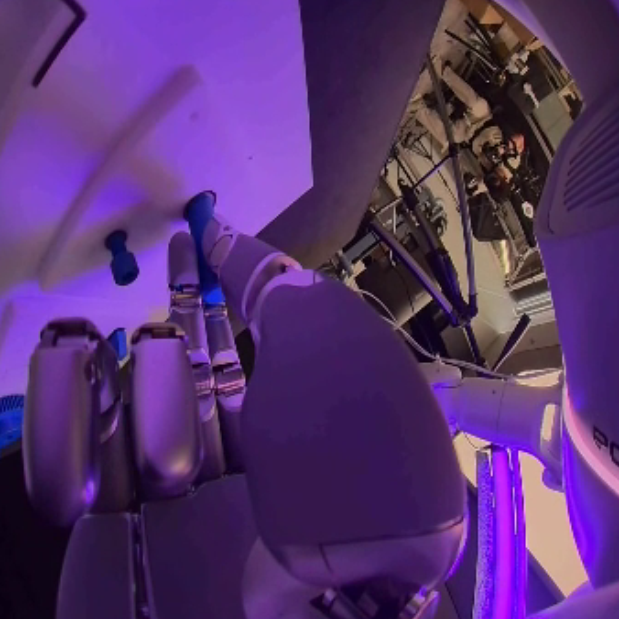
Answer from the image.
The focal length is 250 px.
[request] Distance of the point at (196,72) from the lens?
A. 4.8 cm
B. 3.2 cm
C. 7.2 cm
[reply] C. 7.2 cm
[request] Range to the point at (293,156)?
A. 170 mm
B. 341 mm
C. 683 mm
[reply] A. 170 mm
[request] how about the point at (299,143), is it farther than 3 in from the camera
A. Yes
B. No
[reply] A. Yes
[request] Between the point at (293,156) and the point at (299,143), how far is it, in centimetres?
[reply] 1.1 cm
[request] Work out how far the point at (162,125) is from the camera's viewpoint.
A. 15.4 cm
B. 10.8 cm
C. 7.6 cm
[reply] C. 7.6 cm
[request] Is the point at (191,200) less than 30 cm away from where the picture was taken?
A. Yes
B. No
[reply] A. Yes
